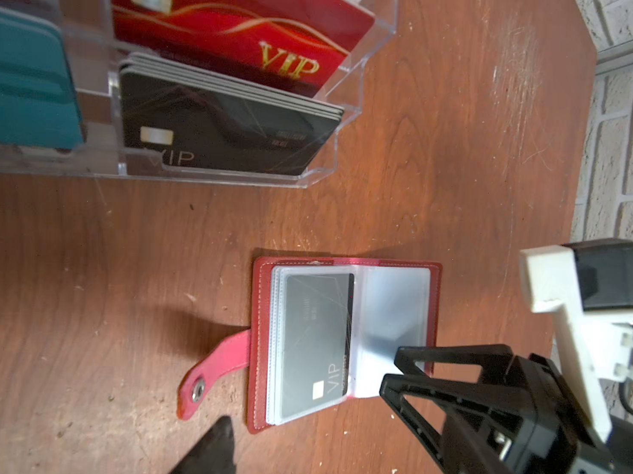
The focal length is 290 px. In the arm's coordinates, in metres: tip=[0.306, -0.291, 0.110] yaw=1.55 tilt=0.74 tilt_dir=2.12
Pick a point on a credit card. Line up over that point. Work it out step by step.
Credit card: pixel (313, 338)
Spot straight below the gripper: (237, 344)
Offset right in the image ≈ 0.048 m
Offset up in the image ≈ -0.005 m, ignoring height (the point only appears above the landing spot because of the viewpoint)
Image right, in the arm's axes = (cos(yaw), sin(yaw)) = (cos(1.55), sin(1.55)) = (0.021, 1.000)
Image up, in the arm's axes = (-sin(yaw), cos(yaw)) = (-1.000, 0.021)
Move = offset right × image right + offset up × image up = 0.048 × (0.021, 1.000) + (-0.005) × (-1.000, 0.021) = (0.006, 0.048) m
New position = tip + move = (0.306, -0.291) + (0.006, 0.048) = (0.312, -0.243) m
Distance to move = √(0.006² + 0.048²) = 0.048 m
Lined up already (within 0.02 m)? 0.048 ≥ 0.02, so no
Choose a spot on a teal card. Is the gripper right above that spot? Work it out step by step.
Teal card: pixel (3, 86)
Spot straight below the gripper: (237, 344)
Offset right in the image ≈ -0.077 m
Offset up in the image ≈ 0.101 m
Image right, in the arm's axes = (cos(yaw), sin(yaw)) = (cos(1.55), sin(1.55)) = (0.021, 1.000)
Image up, in the arm's axes = (-sin(yaw), cos(yaw)) = (-1.000, 0.021)
Move = offset right × image right + offset up × image up = -0.077 × (0.021, 1.000) + 0.101 × (-1.000, 0.021) = (-0.103, -0.075) m
New position = tip + move = (0.306, -0.291) + (-0.103, -0.075) = (0.203, -0.366) m
Distance to move = √((-0.103)² + (-0.075)²) = 0.127 m
Lined up (within 0.02 m)? 0.127 ≥ 0.02, so no
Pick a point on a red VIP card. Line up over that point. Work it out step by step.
Red VIP card: pixel (247, 37)
Spot straight below the gripper: (237, 344)
Offset right in the image ≈ -0.009 m, ignoring height (the point only appears right of the landing spot because of the viewpoint)
Offset up in the image ≈ 0.131 m
Image right, in the arm's axes = (cos(yaw), sin(yaw)) = (cos(1.55), sin(1.55)) = (0.021, 1.000)
Image up, in the arm's axes = (-sin(yaw), cos(yaw)) = (-1.000, 0.021)
Move = offset right × image right + offset up × image up = -0.009 × (0.021, 1.000) + 0.131 × (-1.000, 0.021) = (-0.131, -0.006) m
New position = tip + move = (0.306, -0.291) + (-0.131, -0.006) = (0.175, -0.297) m
Distance to move = √((-0.131)² + (-0.006)²) = 0.131 m
Lined up already (within 0.02 m)? 0.131 ≥ 0.02, so no
